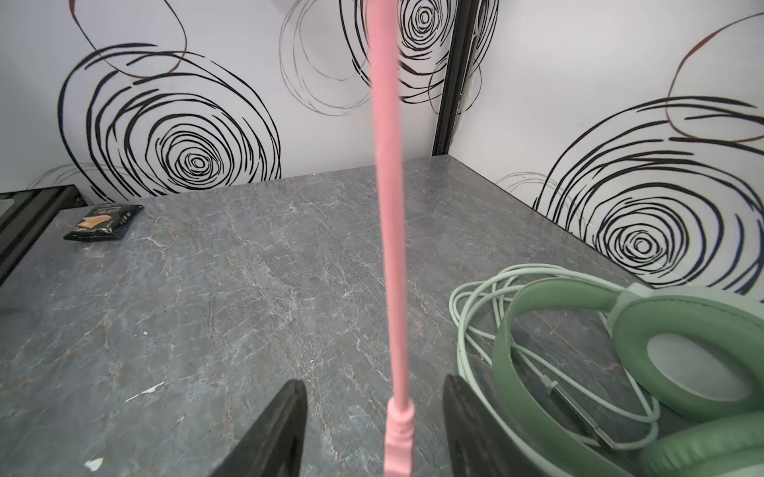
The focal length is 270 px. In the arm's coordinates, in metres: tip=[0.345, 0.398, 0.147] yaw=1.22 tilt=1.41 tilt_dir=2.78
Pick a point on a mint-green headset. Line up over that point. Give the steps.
Mint-green headset: pixel (685, 333)
Where the gripper would land: below the image
Gap right in the image ≈ 0.238 m
Gap up in the image ≈ 0.070 m
Image right, in the arm's axes = (cos(yaw), sin(yaw)) = (cos(1.22), sin(1.22)) = (0.344, 0.939)
Image up, in the arm's axes = (-sin(yaw), cos(yaw)) = (-0.939, 0.344)
Move = gap right × image right + gap up × image up = 0.238 × (0.344, 0.939) + 0.070 × (-0.939, 0.344) = (0.016, 0.248) m
Goal = tip + move = (0.345, 0.398) + (0.016, 0.248) = (0.361, 0.646) m
Length of the move = √(0.016² + 0.248²) = 0.249 m
Lined up already (within 0.02 m)? 0.249 ≥ 0.02, so no
